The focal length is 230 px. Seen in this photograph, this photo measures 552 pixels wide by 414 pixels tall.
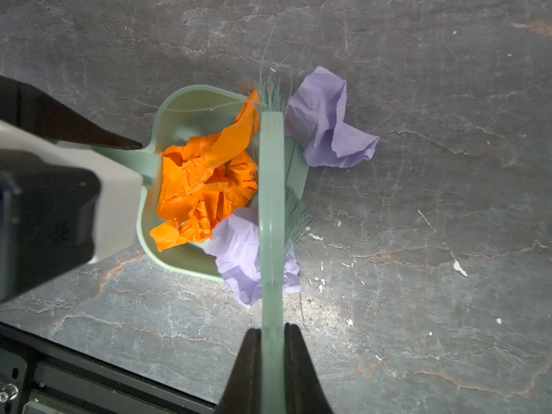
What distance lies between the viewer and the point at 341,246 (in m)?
0.21

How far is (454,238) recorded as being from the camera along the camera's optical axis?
0.661ft

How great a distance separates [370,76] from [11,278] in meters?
0.23

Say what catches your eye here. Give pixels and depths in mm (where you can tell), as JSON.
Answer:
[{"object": "table", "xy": [485, 251], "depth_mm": 201}, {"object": "brush", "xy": [271, 186]}]

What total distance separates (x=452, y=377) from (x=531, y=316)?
0.08 meters

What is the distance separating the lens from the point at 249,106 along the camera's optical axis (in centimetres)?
16.9

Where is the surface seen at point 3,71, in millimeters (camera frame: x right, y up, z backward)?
(-254, 118, -210)

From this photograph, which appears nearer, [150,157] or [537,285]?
[150,157]

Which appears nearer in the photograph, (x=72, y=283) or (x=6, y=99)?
(x=6, y=99)

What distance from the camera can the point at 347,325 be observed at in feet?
0.69

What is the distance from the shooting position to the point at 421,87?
0.639 feet

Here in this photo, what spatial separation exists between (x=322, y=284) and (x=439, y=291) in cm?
10.1

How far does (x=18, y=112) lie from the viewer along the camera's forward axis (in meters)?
0.10

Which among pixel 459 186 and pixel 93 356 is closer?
pixel 459 186

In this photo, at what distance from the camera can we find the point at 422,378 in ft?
0.69

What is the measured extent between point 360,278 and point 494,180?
0.441ft

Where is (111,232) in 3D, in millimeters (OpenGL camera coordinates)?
(-59, -8, -82)

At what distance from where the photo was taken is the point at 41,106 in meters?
0.11
